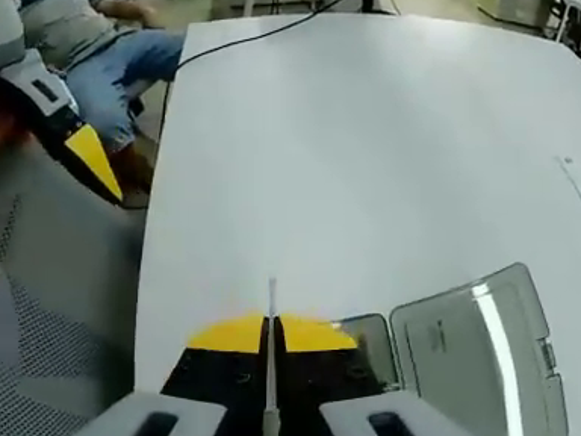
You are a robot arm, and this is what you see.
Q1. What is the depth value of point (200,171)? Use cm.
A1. I'd estimate 34.1 cm.

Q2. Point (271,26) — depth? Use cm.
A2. Looks like 55.4 cm.

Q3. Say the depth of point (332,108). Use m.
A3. It's roughly 0.408 m from the lens.

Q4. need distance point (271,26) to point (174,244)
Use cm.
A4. Around 49.1 cm, point to point.

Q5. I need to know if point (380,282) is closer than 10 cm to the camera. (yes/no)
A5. no

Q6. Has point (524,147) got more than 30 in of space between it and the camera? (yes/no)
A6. no

